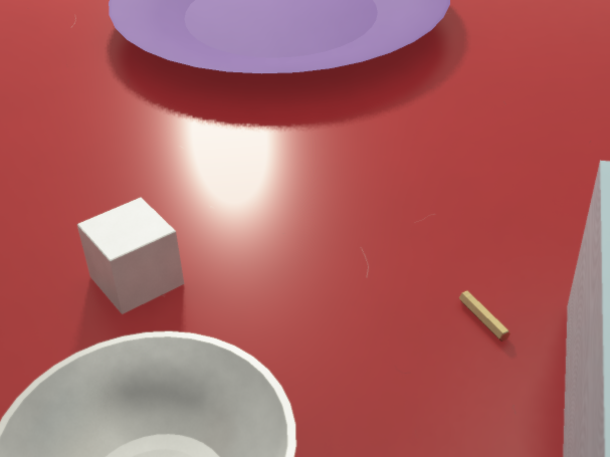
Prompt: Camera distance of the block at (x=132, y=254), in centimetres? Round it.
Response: Depth: 42 cm.

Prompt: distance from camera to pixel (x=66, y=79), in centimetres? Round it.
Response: The camera is 63 cm from pixel (x=66, y=79).

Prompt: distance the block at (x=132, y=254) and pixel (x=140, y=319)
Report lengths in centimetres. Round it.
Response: It comes to 4 cm.

